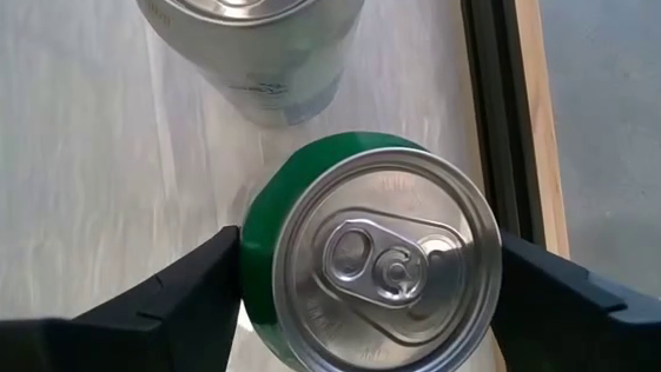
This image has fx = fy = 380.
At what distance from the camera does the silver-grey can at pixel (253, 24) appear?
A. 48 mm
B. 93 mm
B
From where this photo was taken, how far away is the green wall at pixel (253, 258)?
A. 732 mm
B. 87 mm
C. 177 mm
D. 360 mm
B
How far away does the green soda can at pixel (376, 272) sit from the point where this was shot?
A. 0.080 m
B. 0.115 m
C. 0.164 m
A
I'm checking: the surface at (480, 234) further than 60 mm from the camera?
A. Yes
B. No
A
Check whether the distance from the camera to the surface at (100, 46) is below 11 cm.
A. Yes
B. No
B
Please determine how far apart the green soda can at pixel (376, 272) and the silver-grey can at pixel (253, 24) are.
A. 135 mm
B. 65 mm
B
